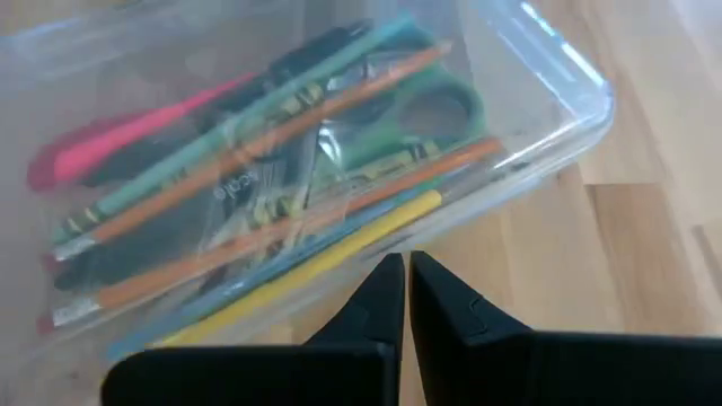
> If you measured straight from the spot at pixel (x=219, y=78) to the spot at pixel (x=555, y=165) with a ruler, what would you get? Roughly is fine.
6 inches
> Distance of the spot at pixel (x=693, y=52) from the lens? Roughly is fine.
8 inches
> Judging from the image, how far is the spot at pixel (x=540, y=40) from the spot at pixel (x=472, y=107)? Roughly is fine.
3 inches
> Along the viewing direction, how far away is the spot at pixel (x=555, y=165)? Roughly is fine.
7 inches
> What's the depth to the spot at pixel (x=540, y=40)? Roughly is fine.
8 inches
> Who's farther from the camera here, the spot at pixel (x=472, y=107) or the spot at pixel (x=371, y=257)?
the spot at pixel (x=472, y=107)
